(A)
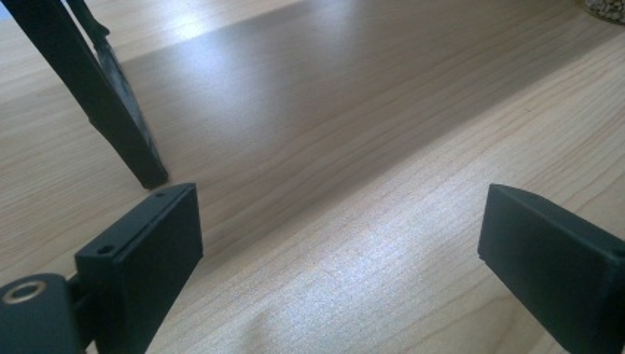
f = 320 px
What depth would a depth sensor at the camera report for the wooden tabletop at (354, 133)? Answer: The depth of the wooden tabletop at (354, 133) is 189mm.
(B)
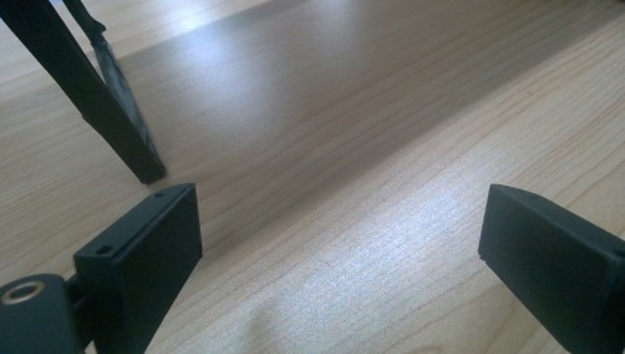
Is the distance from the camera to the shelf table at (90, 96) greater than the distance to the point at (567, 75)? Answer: No.
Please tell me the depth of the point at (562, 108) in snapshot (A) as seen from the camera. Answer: Along the camera's viewing axis, the point at (562, 108) in snapshot (A) is 188mm out.
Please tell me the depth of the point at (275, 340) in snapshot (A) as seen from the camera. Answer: The distance between the camera and the point at (275, 340) in snapshot (A) comes out to 119mm.
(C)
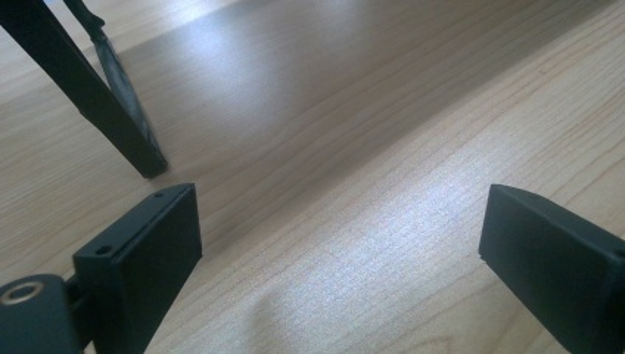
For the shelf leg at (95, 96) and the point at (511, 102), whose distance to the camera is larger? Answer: Of the shelf leg at (95, 96) and the point at (511, 102), the one sitting further away is the point at (511, 102).
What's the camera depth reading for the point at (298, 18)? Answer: The estimated depth of the point at (298, 18) from the camera is 253mm.
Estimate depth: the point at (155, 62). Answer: By my estimate, the point at (155, 62) is 246mm from the camera.
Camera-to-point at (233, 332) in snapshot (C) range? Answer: The point at (233, 332) in snapshot (C) sits 118mm from the camera.
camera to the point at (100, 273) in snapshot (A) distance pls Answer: The point at (100, 273) in snapshot (A) has a depth from the camera of 61mm.
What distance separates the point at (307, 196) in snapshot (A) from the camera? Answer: Seen from the camera, the point at (307, 196) in snapshot (A) lies at a depth of 161mm.
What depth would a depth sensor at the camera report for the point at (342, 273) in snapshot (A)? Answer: The photo places the point at (342, 273) in snapshot (A) at a depth of 134mm.
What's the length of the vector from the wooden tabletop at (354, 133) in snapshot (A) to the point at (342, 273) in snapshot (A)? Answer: The wooden tabletop at (354, 133) in snapshot (A) and the point at (342, 273) in snapshot (A) sit about 87mm from each other.
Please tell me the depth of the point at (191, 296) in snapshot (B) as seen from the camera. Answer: The photo places the point at (191, 296) in snapshot (B) at a depth of 131mm.
